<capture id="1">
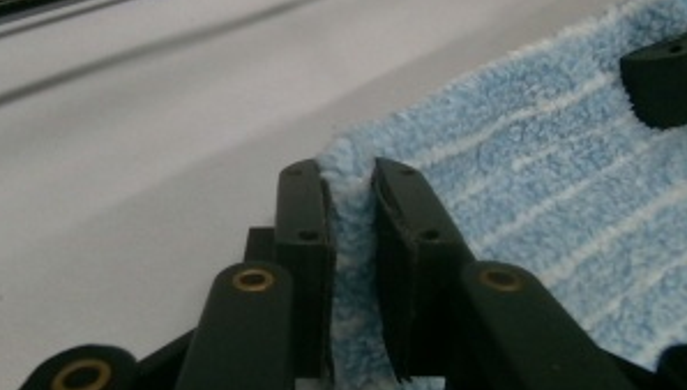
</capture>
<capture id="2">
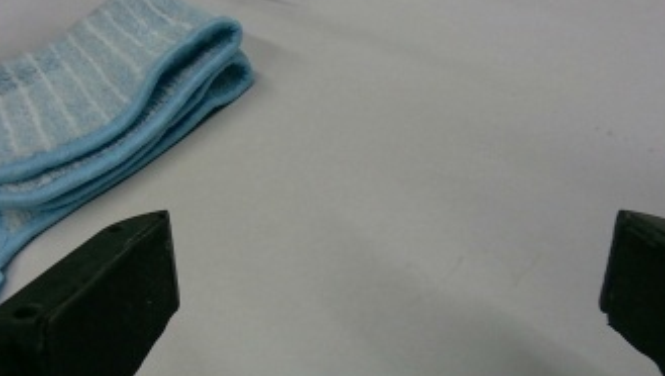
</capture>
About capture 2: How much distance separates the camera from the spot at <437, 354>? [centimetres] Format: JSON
{"estimate_cm": 13.0}

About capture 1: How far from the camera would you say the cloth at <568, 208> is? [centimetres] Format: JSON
{"estimate_cm": 11.1}

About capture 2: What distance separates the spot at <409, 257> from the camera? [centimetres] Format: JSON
{"estimate_cm": 15.3}

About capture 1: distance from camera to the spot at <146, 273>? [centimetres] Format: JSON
{"estimate_cm": 10.7}

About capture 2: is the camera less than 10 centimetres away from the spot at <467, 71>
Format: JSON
{"estimate": false}

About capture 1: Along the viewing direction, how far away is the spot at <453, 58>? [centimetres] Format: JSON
{"estimate_cm": 16.8}

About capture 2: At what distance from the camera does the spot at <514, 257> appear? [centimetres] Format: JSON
{"estimate_cm": 14.3}

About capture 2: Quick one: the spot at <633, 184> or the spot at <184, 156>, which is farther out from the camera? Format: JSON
{"estimate": "spot at <184, 156>"}

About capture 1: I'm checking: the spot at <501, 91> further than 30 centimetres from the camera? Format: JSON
{"estimate": false}

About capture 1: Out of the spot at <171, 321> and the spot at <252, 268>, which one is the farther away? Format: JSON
{"estimate": "spot at <171, 321>"}

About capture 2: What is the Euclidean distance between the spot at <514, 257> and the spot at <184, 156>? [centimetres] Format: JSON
{"estimate_cm": 15.6}

